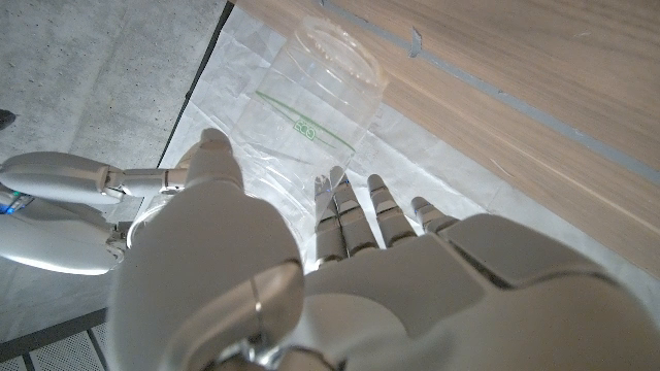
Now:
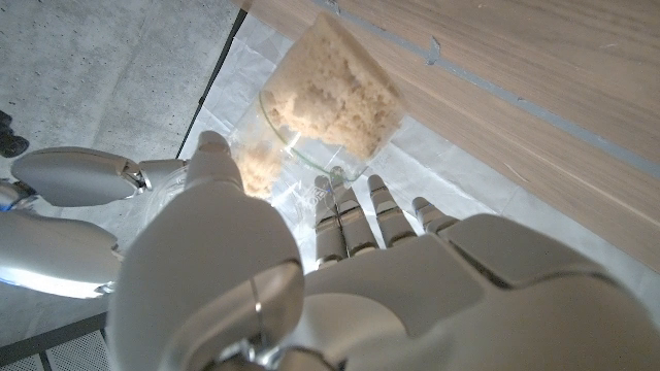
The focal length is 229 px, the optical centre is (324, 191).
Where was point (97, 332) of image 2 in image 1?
[83, 333]
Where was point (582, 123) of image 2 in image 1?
[559, 115]
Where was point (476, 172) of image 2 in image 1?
[463, 167]
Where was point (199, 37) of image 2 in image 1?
[185, 30]
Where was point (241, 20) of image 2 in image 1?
[228, 12]
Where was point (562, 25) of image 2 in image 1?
[536, 13]
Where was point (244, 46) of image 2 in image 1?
[232, 40]
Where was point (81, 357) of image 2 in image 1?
[67, 358]
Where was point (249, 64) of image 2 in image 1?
[236, 58]
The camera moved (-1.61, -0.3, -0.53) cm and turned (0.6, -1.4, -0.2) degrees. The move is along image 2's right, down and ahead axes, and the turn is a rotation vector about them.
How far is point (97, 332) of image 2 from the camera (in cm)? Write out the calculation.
Match in image 1: (83, 333)
Lens distortion: small, but non-square pixels can throw off triangulation
Estimated depth ≈ 115.4 cm
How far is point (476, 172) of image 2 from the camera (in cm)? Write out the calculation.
Match in image 1: (463, 167)
Lens distortion: small
Corrected for the turn = (463, 167) rotated by (-0.6, 1.4, 0.2) degrees = (471, 170)
Parallax in x = 471 - 476 = -5 px, too small to triangulate
Estimated depth ≈ 49.0 cm
